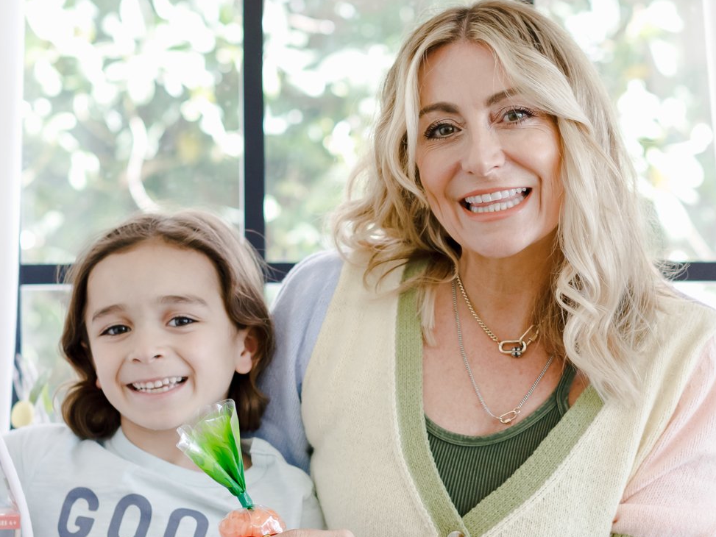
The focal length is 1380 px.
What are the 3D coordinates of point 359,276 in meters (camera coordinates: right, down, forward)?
(0.00, 0.01, 1.81)

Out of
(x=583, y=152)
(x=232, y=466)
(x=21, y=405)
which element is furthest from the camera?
(x=21, y=405)

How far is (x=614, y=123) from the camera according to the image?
1.73 meters

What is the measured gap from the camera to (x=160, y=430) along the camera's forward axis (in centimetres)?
167

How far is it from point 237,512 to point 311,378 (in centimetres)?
39

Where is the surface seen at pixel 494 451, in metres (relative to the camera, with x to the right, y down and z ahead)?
(0.16, 0.22, 1.63)

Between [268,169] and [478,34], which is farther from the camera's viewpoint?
[268,169]

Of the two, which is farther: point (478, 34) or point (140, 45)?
point (140, 45)

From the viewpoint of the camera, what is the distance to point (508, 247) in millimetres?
1664

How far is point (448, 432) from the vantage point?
1.65 metres

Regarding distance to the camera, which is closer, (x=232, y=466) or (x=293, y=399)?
(x=232, y=466)

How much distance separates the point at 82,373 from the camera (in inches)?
68.5

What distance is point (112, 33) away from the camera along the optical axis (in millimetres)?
2531

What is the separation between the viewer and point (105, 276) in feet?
5.43

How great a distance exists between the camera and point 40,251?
2495 millimetres

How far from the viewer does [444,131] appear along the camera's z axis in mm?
1714

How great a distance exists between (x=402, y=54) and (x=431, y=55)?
1.6 inches

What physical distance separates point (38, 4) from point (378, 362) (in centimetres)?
118

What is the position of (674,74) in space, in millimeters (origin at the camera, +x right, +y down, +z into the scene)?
(578, -352, 2525)

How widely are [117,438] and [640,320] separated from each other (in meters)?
0.65

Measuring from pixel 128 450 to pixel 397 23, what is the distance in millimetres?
1147

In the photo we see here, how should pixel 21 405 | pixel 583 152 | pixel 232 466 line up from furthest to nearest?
pixel 21 405
pixel 583 152
pixel 232 466

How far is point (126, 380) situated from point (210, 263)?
0.18m
